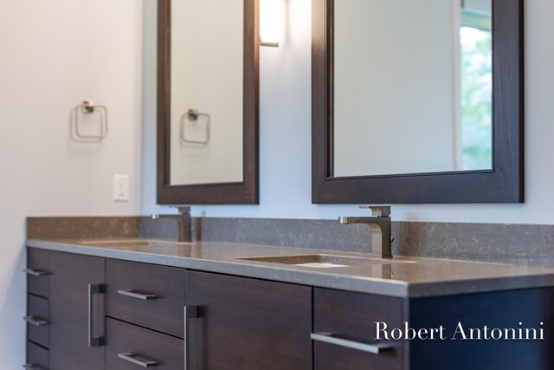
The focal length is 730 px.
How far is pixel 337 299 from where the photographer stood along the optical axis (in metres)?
1.45

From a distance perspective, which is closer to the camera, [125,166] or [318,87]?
[318,87]

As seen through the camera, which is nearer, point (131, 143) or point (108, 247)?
point (108, 247)

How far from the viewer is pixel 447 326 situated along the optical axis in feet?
4.48

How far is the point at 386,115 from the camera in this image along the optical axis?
83.2 inches

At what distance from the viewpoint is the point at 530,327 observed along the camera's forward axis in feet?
4.90

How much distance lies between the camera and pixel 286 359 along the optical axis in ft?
5.19

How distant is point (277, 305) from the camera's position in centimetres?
161

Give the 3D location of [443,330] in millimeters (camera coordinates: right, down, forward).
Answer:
(308, 269, 1357)

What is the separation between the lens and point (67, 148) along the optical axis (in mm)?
3066

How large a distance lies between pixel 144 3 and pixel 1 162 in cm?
95

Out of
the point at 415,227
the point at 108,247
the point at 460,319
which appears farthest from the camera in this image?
the point at 108,247

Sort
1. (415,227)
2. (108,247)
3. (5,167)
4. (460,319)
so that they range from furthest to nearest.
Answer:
(5,167) → (108,247) → (415,227) → (460,319)

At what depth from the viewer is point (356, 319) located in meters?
1.41

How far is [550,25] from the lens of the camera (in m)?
1.67

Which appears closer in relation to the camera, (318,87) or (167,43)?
(318,87)

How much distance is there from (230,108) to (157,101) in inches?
20.9

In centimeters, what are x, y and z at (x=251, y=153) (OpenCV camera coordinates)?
(-9, -11, 257)

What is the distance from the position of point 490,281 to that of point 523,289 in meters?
0.11

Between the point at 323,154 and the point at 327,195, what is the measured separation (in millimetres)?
128

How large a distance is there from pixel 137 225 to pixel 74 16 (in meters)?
0.93

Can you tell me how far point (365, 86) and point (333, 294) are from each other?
0.89 metres

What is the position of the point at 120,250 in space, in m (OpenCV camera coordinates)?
(-0.49, 0.21, 2.29)
